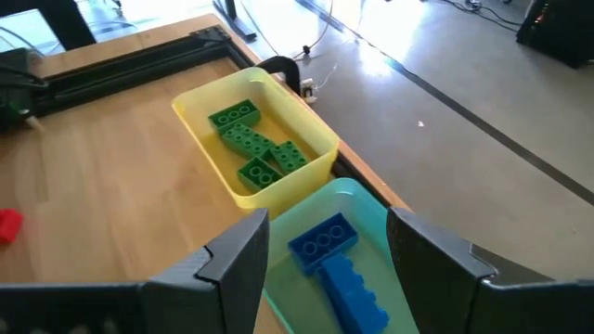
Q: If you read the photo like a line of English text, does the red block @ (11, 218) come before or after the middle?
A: before
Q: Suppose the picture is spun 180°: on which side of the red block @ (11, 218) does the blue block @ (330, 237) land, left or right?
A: left
